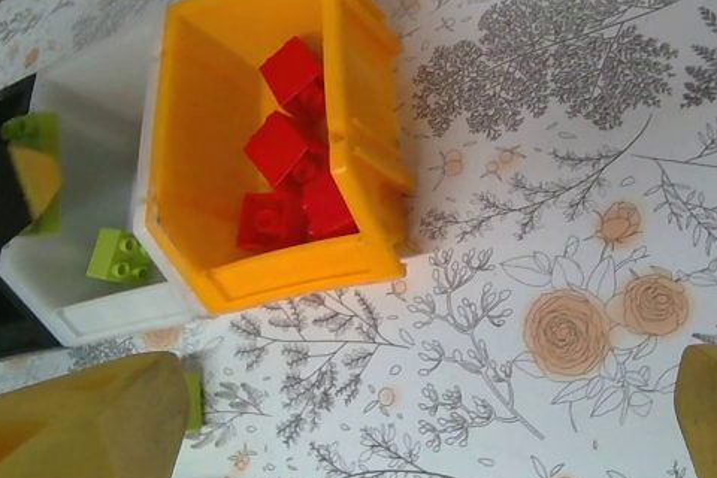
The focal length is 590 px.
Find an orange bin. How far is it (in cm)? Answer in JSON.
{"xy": [221, 30], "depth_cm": 35.9}
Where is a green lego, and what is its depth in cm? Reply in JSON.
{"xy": [118, 259], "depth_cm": 37.1}
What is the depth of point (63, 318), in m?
0.35
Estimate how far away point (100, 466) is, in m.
0.07
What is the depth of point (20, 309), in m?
0.35
